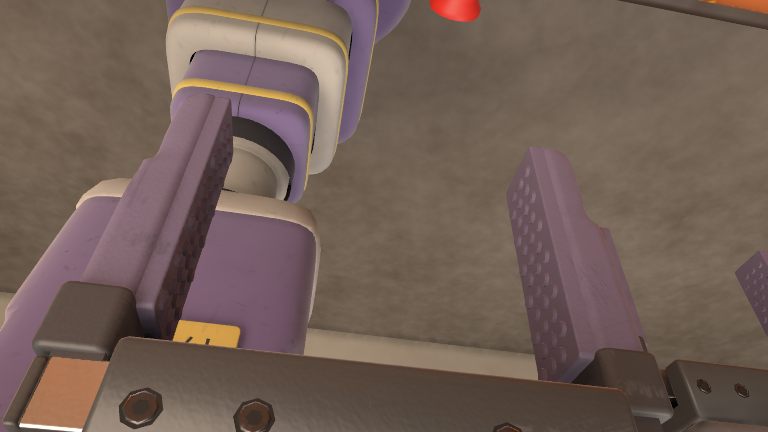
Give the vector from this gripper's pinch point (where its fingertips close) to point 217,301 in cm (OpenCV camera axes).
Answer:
(-11.0, 7.4, 23.0)

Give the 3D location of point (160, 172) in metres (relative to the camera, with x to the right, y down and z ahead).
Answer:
(-0.042, -0.008, 0.100)

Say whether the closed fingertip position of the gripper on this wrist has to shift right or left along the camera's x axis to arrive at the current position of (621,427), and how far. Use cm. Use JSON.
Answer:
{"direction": "right", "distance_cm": 3.3}

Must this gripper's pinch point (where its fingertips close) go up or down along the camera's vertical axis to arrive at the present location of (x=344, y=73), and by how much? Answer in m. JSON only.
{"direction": "up", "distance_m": 0.146}

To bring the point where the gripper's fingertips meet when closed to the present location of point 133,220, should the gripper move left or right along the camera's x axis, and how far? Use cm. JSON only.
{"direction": "left", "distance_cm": 4.1}

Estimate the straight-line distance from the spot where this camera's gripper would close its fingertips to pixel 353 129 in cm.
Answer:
66.8

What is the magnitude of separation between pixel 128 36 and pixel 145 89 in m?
0.146

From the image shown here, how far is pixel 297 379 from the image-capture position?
0.221ft

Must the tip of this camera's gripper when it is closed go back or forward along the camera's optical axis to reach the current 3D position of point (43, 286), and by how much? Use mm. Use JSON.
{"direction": "forward", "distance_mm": 216}

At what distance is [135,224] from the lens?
9.1 cm

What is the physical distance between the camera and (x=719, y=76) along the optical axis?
1.280m

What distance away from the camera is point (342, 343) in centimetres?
217.9

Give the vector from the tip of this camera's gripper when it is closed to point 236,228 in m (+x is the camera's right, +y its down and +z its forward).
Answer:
(-0.113, 0.026, 0.286)

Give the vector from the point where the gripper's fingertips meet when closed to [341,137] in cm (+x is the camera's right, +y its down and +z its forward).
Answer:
(-6.2, -10.0, 66.5)

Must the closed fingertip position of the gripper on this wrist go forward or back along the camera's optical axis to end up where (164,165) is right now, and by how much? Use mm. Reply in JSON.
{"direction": "back", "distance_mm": 28}

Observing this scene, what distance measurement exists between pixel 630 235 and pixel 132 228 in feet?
5.987

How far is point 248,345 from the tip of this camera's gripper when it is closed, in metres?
0.246

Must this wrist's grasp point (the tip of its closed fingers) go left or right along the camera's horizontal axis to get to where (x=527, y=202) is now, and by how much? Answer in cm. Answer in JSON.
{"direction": "right", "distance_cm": 3.4}

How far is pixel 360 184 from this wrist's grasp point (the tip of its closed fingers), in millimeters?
1457

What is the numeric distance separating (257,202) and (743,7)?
1.340 ft
